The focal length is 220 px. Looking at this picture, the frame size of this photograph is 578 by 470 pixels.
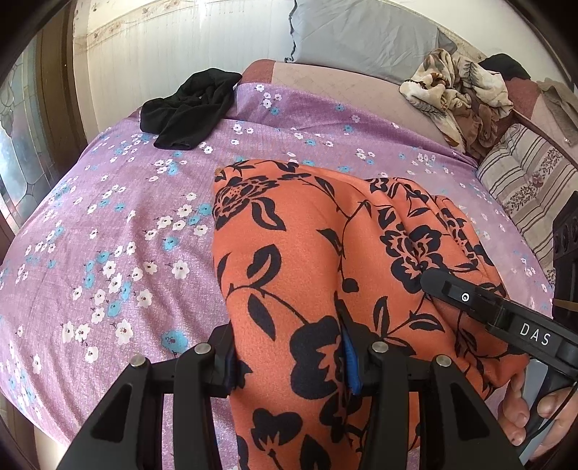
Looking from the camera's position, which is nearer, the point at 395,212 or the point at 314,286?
the point at 314,286

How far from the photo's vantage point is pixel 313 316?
3.42 inches

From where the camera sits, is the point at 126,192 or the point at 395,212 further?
the point at 126,192

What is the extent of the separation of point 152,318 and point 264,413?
0.534ft

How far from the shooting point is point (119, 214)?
10.86 inches

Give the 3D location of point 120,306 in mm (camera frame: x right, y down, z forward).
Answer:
(-176, 61, 179)

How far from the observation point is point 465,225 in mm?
145

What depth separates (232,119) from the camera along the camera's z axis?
1.715ft

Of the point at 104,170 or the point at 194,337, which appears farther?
the point at 104,170

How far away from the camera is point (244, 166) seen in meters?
0.21

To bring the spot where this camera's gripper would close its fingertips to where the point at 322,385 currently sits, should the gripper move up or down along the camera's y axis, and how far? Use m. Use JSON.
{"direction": "down", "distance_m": 0.017}

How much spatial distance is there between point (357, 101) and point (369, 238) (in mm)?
547

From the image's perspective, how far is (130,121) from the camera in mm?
526

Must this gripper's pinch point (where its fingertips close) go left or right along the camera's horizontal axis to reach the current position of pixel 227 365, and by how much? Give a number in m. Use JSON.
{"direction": "left", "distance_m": 0.022}

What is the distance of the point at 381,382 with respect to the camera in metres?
0.06

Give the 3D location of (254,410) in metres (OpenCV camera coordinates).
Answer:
(-0.013, 0.063, 0.069)

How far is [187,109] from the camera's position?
432mm

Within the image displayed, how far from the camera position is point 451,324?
120mm

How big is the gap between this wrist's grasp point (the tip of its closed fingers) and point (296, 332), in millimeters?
49

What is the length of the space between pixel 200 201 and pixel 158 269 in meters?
0.13

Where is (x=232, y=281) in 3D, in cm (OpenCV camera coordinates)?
(-2.6, 1.5, 10.1)

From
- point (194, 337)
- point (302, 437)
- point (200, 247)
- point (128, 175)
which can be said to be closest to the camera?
point (302, 437)

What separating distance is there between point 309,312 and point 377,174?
0.42 m

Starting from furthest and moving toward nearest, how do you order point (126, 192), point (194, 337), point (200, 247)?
point (126, 192) > point (200, 247) > point (194, 337)

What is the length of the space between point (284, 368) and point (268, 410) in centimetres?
1.9

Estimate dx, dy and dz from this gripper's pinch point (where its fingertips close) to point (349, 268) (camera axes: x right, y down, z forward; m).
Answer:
(0.040, -0.022, 0.011)

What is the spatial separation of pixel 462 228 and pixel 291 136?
17.05 inches
